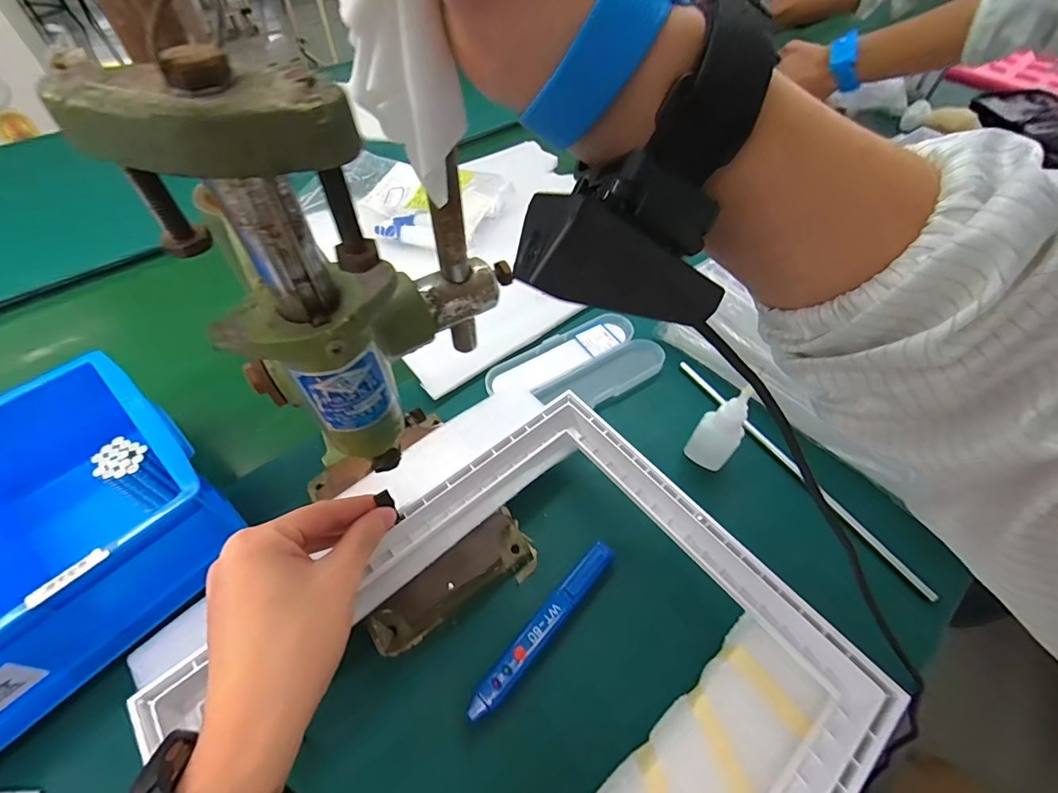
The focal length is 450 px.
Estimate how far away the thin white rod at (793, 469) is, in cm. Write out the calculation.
Opposite edges: (679, 362), (937, 601)
Actual size across the view ≈ 31.5 cm
Size in pixels = √((937 - 679)² + (601 - 362)²) = 352 px
Distance from the camera = focal length × actual size / size in pixels = 450 × 31.5 / 352 = 40.3 cm
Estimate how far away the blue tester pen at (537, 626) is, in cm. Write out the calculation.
Opposite edges: (609, 546), (469, 721)
Actual size across the view ≈ 15.9 cm
Size in pixels = √((609 - 469)² + (721 - 546)²) = 224 px
Distance from the camera = focal length × actual size / size in pixels = 450 × 15.9 / 224 = 31.9 cm
